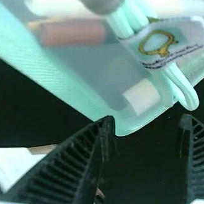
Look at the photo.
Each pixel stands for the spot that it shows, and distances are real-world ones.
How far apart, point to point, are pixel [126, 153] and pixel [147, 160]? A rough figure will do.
20 mm
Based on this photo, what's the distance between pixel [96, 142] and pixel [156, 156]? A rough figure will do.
141 mm
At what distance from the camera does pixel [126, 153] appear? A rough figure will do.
257 mm
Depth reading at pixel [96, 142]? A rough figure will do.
116 mm
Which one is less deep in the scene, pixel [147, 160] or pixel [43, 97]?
pixel [147, 160]
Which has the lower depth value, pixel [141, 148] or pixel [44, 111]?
pixel [141, 148]
